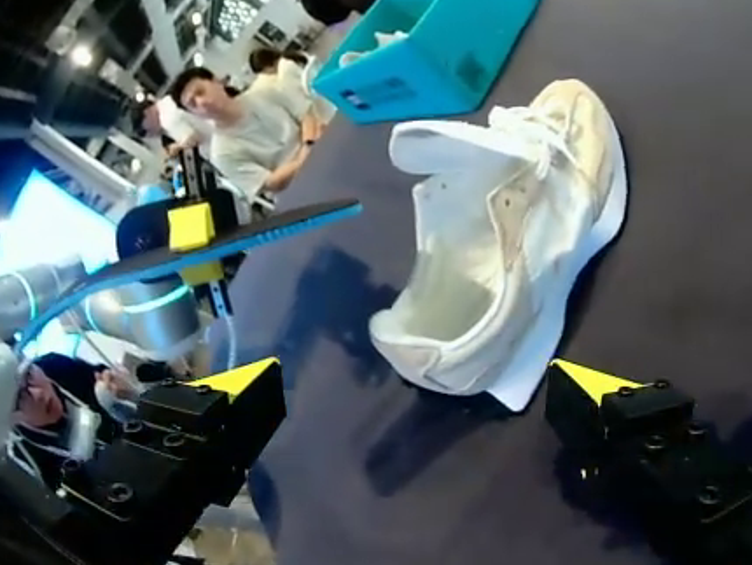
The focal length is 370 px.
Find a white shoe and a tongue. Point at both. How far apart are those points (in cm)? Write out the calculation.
White shoe: at (522, 200), depth ≈ 21.4 cm
Tongue: at (424, 147), depth ≈ 22.8 cm
Offset across the image ≈ 6.8 cm
Depth offset = 22.8 - 21.4 = 1.4 cm
Distance = √(offset across the image² + depth offset²) = √(6.8² + 1.4²) = 6.9 cm
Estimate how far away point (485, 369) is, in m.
0.213
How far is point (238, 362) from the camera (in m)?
0.628
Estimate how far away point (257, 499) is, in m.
0.388
